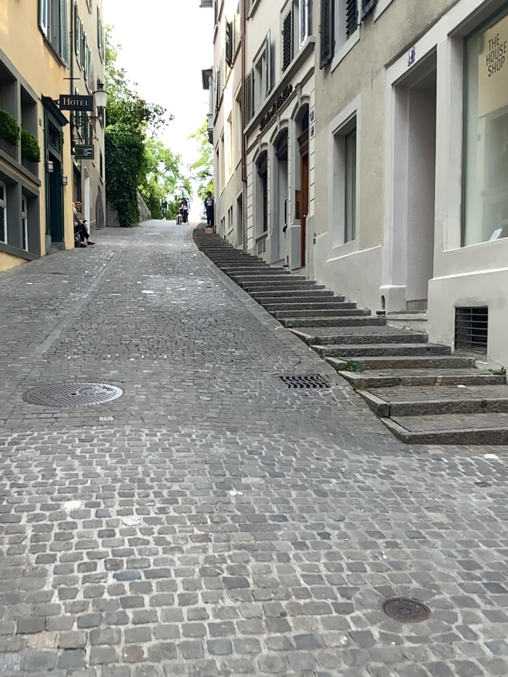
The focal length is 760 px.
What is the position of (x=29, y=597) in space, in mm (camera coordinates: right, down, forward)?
(-818, 948, 2746)

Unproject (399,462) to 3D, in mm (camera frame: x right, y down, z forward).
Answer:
(889, 756, 4604)

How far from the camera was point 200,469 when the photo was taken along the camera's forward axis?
4.18m

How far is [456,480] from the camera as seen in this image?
4357mm

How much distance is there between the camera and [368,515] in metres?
3.70

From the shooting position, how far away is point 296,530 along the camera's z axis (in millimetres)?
3465

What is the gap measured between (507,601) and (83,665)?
5.33 ft

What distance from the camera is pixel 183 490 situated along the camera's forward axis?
385cm

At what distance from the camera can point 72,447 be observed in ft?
14.3

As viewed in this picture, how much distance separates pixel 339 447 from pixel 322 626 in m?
2.15

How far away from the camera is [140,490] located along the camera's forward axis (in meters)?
3.81

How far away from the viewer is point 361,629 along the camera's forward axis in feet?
8.72

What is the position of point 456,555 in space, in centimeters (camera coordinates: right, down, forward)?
(89, 95, 333)

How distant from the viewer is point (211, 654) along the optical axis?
2.45 metres
